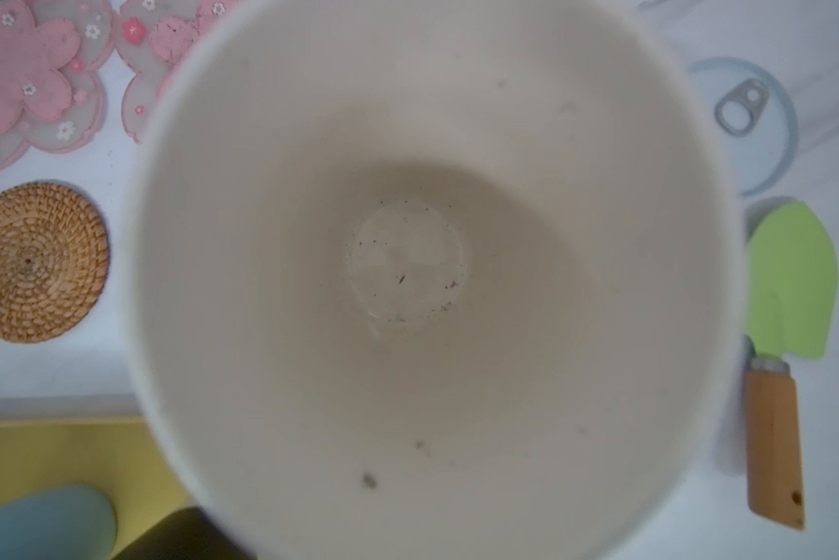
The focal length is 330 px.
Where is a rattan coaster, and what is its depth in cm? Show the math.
Location: (33, 253)
Edge pixels: (32, 183), (32, 342)
Size in pixels = 342 - 183 = 159 px
Physical size ≈ 10.7 cm
Distance from the camera = focal length * physical size / size in pixels = 330 * 10.7 / 159 = 22.2 cm
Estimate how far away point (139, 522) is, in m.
0.218
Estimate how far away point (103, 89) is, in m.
0.245
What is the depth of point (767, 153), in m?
0.175
